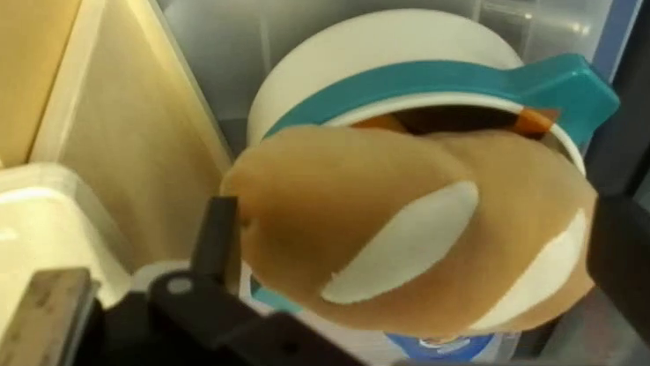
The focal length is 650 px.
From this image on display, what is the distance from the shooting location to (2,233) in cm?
14.7

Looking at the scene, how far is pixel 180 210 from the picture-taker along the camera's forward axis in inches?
9.10

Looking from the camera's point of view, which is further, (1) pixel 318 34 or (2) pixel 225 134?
(2) pixel 225 134

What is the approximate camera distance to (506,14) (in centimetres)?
25.7

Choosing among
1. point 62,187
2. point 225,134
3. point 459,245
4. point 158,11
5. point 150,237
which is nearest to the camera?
point 62,187

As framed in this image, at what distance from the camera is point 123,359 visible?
109 mm

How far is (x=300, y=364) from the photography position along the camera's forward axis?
0.294 ft

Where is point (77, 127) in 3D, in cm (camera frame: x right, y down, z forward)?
(-6.5, -1.5, 16.8)

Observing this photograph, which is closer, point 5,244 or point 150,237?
point 5,244

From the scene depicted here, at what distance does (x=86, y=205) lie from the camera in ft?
0.486

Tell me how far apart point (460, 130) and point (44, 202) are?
0.132 m

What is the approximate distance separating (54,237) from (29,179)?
1.5 centimetres

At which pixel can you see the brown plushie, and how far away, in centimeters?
(356, 223), 16.6 centimeters

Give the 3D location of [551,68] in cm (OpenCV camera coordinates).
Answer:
(7.4, -3.8, 21.2)

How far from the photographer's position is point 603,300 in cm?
43.6

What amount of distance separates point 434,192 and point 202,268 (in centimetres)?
7.0

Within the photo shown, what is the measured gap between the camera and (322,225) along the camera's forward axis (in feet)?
0.550

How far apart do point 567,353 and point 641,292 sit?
1.234ft
